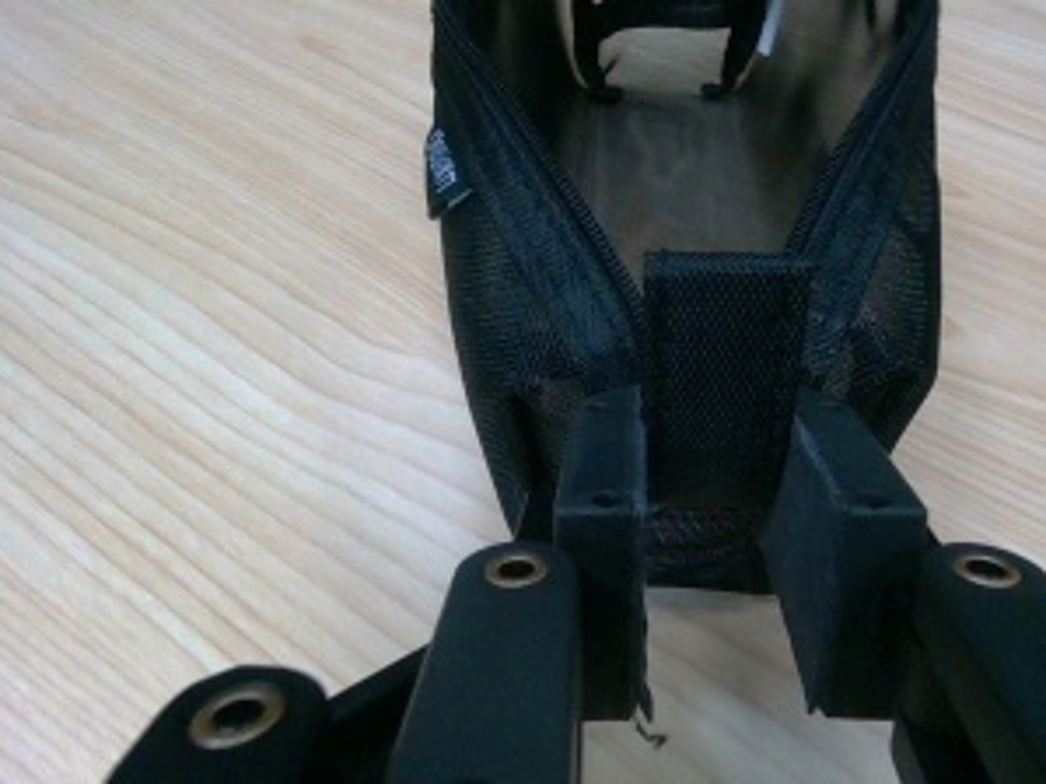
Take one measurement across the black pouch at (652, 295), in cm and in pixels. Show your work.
Real size ≈ 7.2 cm
Edge pixels: (449, 295), (939, 295)
Size in pixels = 939 − 449 = 490 px
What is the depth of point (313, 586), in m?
0.15
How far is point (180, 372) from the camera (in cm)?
18.3
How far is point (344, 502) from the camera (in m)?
0.16
